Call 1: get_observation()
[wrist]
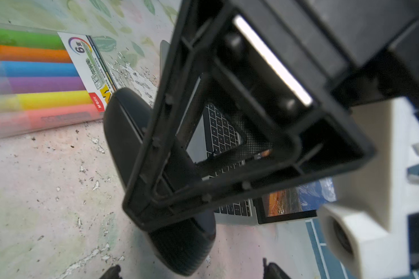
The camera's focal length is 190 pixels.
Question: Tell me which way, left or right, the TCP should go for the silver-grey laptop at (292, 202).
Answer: right

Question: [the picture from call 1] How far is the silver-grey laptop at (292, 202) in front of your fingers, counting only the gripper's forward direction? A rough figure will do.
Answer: about 20 centimeters

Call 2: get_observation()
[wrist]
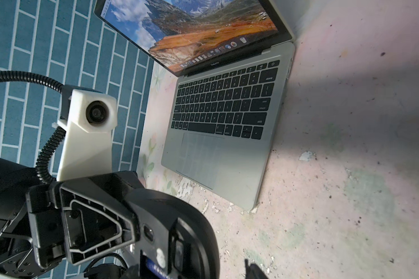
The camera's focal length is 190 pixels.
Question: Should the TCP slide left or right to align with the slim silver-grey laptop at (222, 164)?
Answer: right

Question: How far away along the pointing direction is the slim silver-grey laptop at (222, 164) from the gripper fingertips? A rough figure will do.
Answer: about 22 centimeters

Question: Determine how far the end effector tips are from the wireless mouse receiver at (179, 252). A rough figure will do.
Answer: about 1 centimeter

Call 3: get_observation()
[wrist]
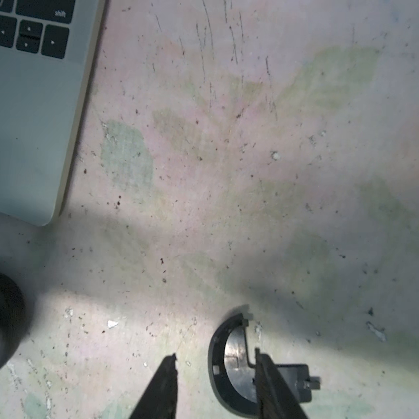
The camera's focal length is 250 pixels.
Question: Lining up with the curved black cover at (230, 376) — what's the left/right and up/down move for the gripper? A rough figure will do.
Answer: right 1 centimeter, down 5 centimeters

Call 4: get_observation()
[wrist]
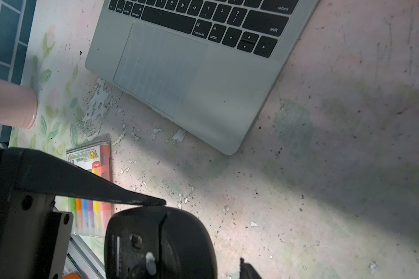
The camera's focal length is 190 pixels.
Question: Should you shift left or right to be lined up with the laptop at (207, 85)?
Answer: right

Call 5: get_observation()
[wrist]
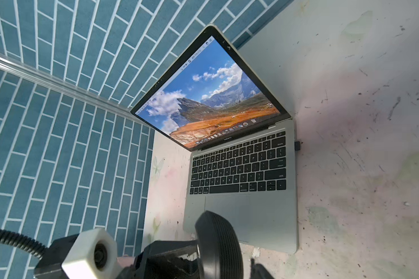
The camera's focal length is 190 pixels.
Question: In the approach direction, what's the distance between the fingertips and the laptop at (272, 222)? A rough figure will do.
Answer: about 19 centimeters

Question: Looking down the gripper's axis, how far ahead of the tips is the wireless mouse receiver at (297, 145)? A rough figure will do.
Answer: about 25 centimeters

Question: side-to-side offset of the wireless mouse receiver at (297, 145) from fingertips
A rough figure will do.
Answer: right 19 centimeters

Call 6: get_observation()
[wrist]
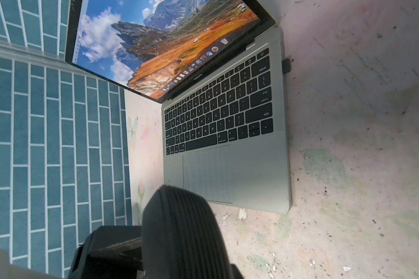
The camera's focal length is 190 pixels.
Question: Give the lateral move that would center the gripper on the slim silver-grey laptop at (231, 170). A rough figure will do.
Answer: right 7 centimeters

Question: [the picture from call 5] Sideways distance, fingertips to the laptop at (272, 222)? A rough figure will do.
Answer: right 14 centimeters

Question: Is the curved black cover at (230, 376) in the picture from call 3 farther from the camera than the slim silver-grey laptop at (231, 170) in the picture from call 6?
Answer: no

